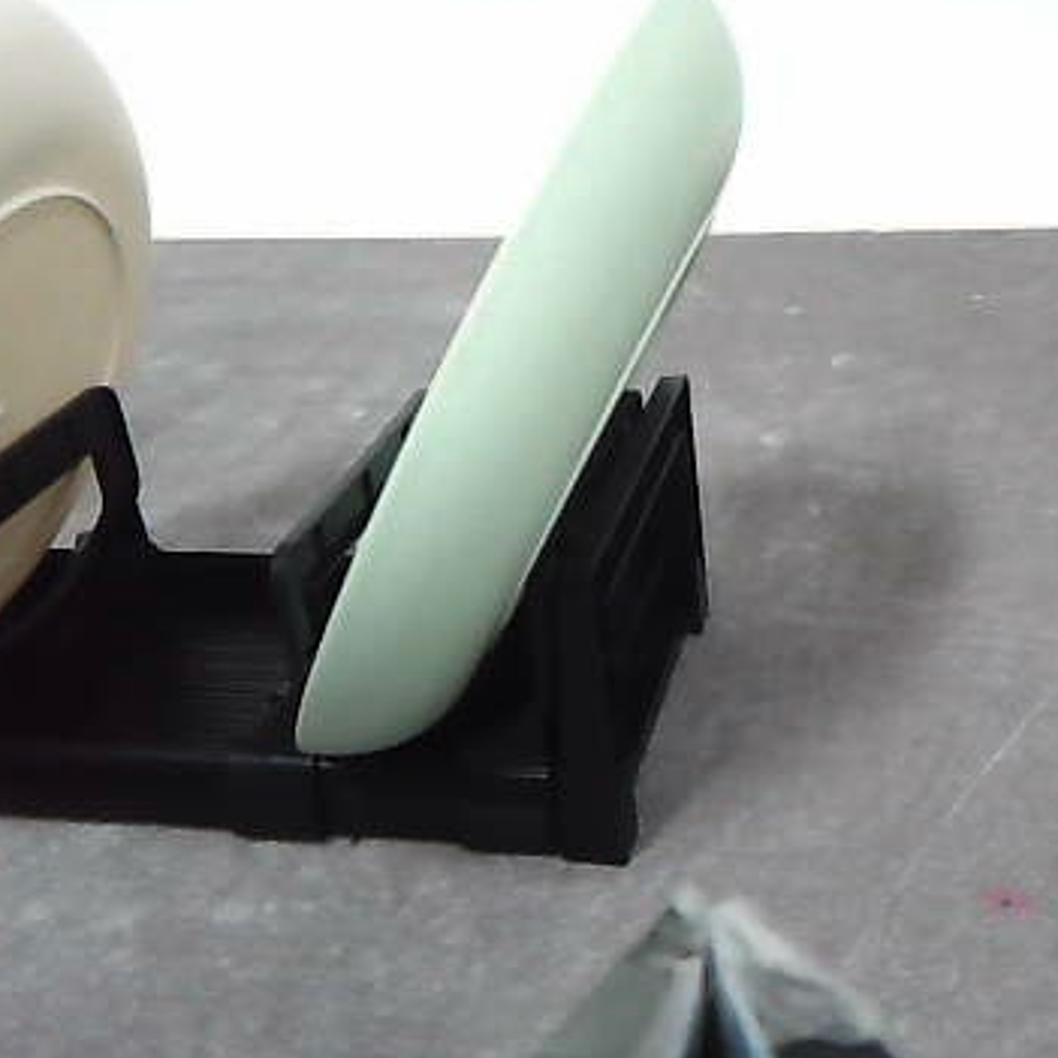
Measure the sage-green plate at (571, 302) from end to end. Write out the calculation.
Real size ≈ 17.2 cm
Edges: (340, 751), (717, 16)
Apparent size = √((717 − 340)² + (751 − 16)²) = 826 px
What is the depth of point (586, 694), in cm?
29.9
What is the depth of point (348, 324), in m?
0.664
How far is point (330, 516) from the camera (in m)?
0.330
